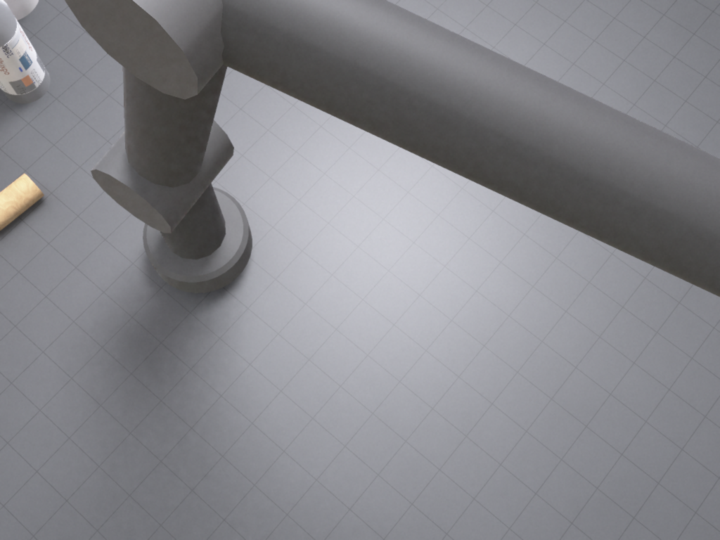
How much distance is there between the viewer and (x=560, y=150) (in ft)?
1.070

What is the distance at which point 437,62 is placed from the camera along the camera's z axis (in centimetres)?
32.4

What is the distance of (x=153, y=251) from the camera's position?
2.268 feet

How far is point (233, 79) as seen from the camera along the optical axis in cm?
79.1

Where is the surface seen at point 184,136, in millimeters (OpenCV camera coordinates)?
(-97, -74, 463)

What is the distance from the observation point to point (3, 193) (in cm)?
72.1

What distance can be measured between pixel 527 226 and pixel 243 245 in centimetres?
24.9

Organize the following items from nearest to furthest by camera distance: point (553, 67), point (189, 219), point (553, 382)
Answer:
point (189, 219) < point (553, 382) < point (553, 67)

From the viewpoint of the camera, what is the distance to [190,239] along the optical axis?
651mm

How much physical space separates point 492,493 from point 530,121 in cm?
40.8

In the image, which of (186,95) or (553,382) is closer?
(186,95)

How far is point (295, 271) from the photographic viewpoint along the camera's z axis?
2.373ft

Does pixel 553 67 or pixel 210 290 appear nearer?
pixel 210 290

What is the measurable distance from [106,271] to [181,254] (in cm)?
8.5

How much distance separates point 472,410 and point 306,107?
316 millimetres

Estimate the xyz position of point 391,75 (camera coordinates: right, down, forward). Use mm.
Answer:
(12, -75, 324)

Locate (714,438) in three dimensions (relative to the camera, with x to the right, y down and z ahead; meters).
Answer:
(0.285, 0.135, 0.674)

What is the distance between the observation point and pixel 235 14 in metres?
0.323

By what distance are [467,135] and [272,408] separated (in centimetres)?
40.5

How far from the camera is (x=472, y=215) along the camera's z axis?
2.436ft

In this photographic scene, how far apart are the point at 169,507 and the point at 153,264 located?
0.194m

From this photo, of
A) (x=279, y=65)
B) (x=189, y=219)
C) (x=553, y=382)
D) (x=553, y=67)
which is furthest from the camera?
(x=553, y=67)

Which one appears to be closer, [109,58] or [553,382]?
[553,382]
